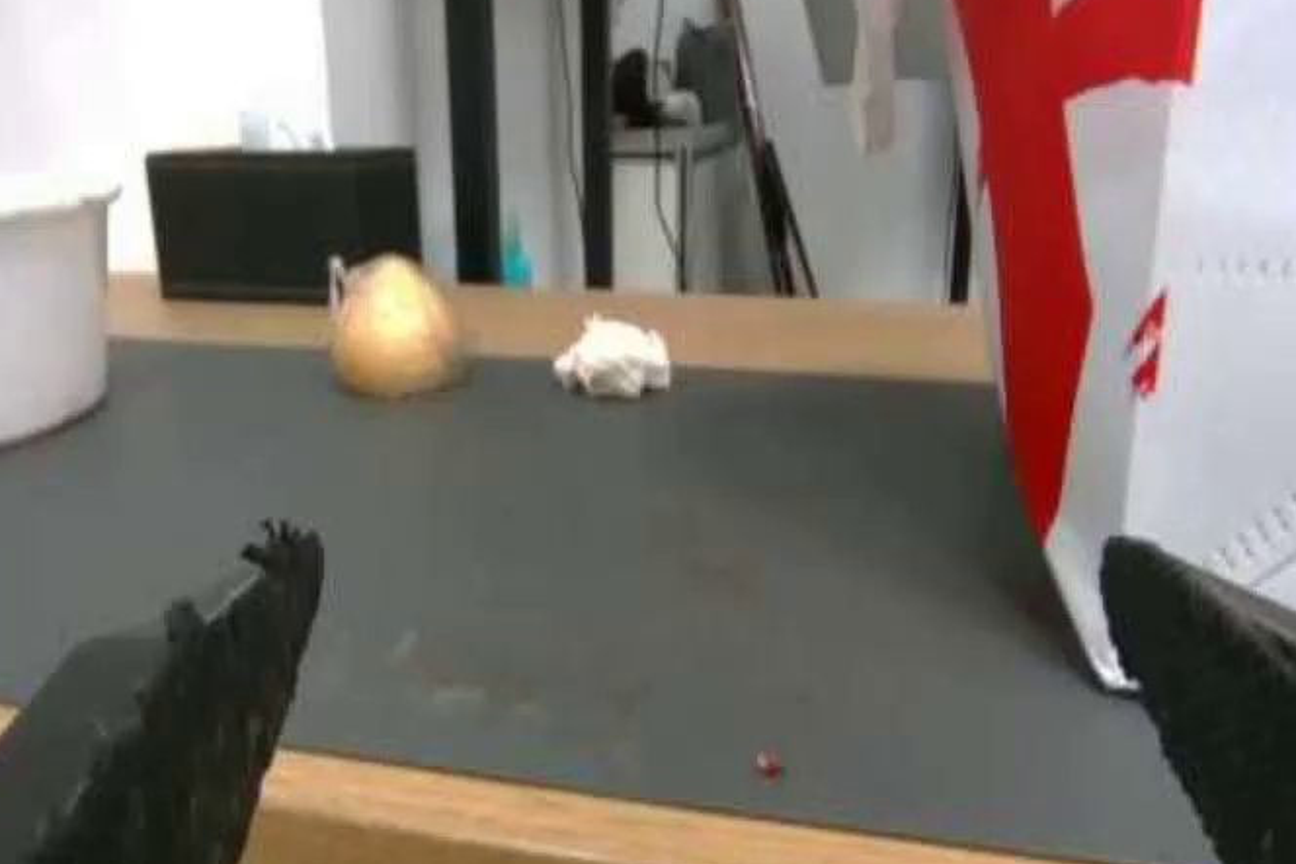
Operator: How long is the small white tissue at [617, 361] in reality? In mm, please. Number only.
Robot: 69
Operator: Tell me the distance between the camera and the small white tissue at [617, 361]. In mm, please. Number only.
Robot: 563
